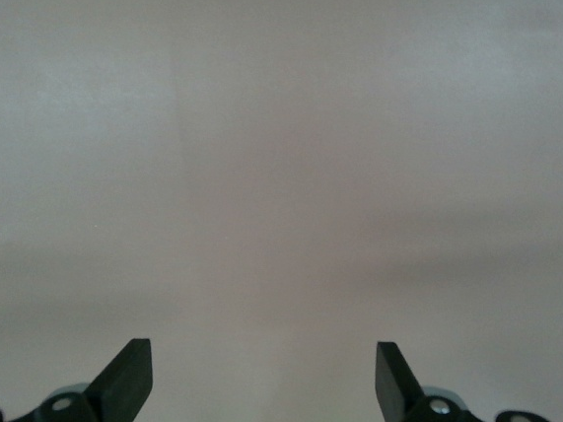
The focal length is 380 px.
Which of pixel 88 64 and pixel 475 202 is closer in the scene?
pixel 88 64

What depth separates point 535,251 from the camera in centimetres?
56.5

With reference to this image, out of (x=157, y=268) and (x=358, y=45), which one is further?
(x=157, y=268)

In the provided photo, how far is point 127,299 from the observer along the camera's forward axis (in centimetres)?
58.2

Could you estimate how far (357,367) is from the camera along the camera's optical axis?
1.976 ft

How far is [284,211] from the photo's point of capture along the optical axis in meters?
0.56

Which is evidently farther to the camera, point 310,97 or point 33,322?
point 33,322

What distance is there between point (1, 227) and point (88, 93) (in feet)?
0.77

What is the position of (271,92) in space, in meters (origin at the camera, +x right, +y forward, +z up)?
(-0.013, 0.526, 0.164)

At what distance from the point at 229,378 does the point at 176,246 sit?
227 millimetres

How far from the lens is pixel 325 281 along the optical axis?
0.58 m

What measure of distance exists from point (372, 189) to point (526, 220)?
23.9cm

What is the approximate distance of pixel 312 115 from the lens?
0.53 m

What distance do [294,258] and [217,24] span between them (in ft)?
1.13

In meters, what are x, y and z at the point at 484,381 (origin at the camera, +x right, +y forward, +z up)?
(0.330, 0.606, -0.277)

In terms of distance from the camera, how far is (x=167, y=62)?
1.704 ft

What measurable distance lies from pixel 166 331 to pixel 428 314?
0.41 m

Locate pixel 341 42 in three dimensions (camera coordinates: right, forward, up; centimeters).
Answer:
(8.2, 51.4, 22.8)

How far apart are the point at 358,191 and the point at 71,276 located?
44.4cm

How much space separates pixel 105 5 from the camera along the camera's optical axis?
0.51m

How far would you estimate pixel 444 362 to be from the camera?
60.0 cm
